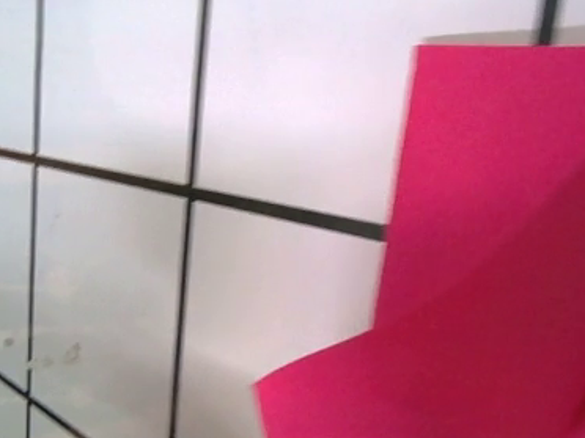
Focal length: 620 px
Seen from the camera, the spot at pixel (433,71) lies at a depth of thirteen centimetres.
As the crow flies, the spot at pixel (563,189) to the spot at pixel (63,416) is twenty-one centimetres.
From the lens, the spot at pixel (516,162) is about eleven centimetres away.
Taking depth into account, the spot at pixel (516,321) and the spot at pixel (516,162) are three centimetres apart.
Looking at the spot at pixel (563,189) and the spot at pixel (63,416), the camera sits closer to the spot at pixel (563,189).
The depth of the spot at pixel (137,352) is twenty-one centimetres.
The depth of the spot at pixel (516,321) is eleven centimetres.
